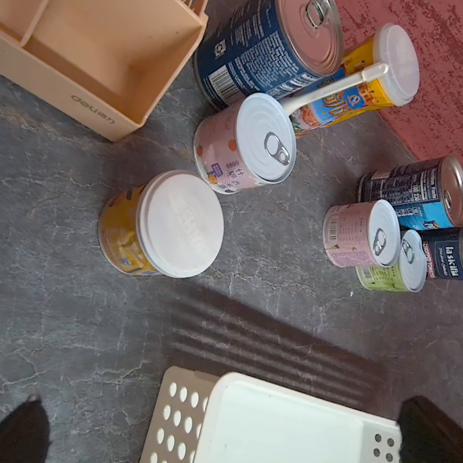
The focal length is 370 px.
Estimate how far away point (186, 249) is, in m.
0.24
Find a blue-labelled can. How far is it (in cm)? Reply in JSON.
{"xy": [276, 47], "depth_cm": 28.6}
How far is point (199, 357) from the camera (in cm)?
32.3
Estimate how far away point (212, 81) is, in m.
0.35
